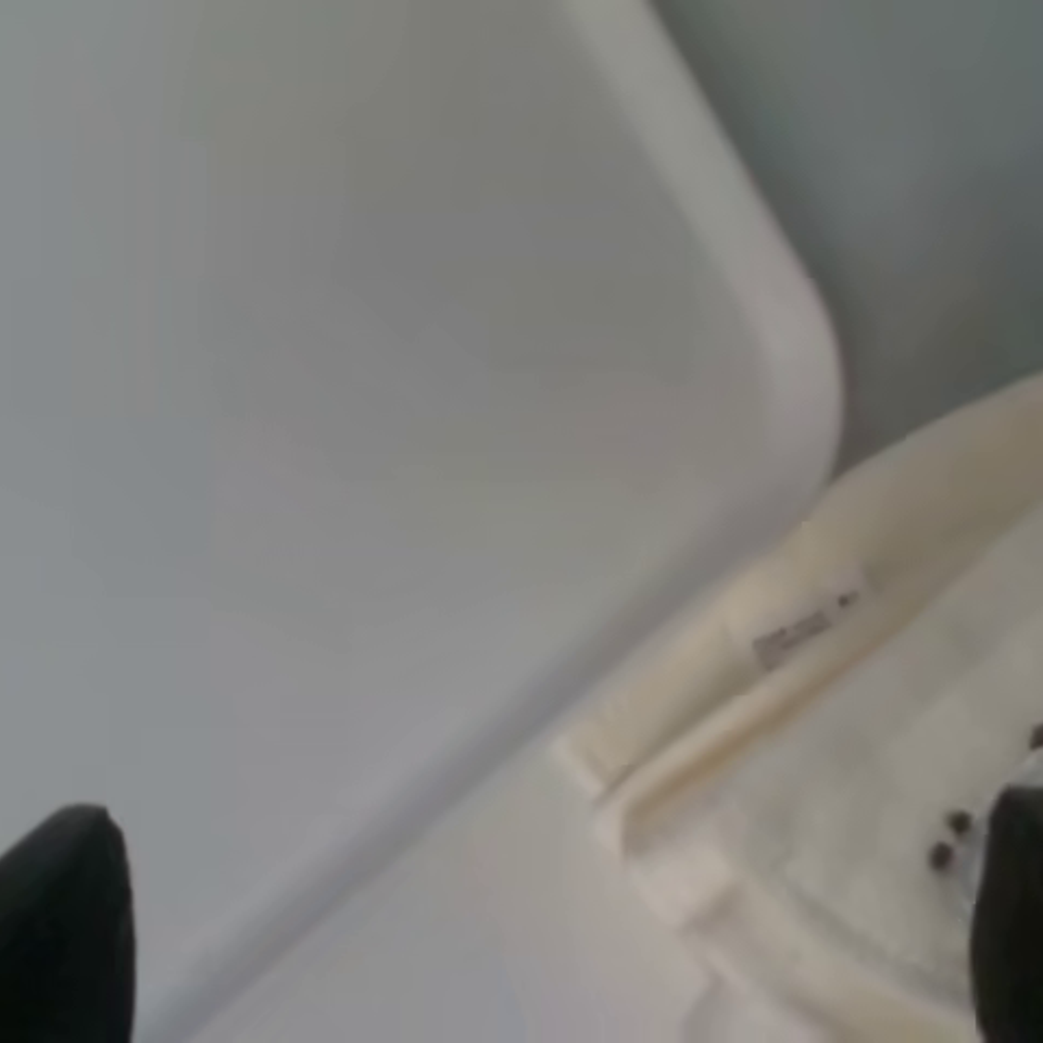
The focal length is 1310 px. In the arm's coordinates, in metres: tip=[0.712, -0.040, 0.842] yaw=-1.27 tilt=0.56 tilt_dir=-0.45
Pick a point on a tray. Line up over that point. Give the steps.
Tray: at (231, 392)
Going straight down, the gripper lands at: (261, 705)
Error right in the picture ~ -0.005 m
Error up in the picture ~ 0.054 m
Picture right, in the arm's axes = (cos(yaw), sin(yaw)) = (cos(-1.27), sin(-1.27)) = (0.296, -0.955)
Picture up, in the arm's axes = (-sin(yaw), cos(yaw)) = (0.955, 0.296)
Move = error right * picture right + error up * picture up = -0.005 * (0.296, -0.955) + 0.054 * (0.955, 0.296) = (0.050, 0.021) m
Goal = tip + move = (0.712, -0.040) + (0.050, 0.021) = (0.762, -0.019) m
Length of the move = sqrt(0.050**2 + 0.021**2) = 0.054 m
Lined up to begin with (within 0.02 m)? 0.054 >= 0.02, so no
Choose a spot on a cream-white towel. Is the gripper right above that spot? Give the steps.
Cream-white towel: at (881, 739)
Going straight down, the gripper lands at: (261, 705)
Error right in the picture ~ 0.127 m
Error up in the picture ~ -0.014 m
Picture right, in the arm's axes = (cos(yaw), sin(yaw)) = (cos(-1.27), sin(-1.27)) = (0.296, -0.955)
Picture up, in the arm's axes = (-sin(yaw), cos(yaw)) = (0.955, 0.296)
Move = error right * picture right + error up * picture up = 0.127 * (0.296, -0.955) + (-0.014) * (0.955, 0.296) = (0.024, -0.125) m
Goal = tip + move = (0.712, -0.040) + (0.024, -0.125) = (0.736, -0.165) m
Length of the move = sqrt(0.024**2 + (-0.125)**2) = 0.127 m
Lined up (within 0.02 m)? 0.127 >= 0.02, so no
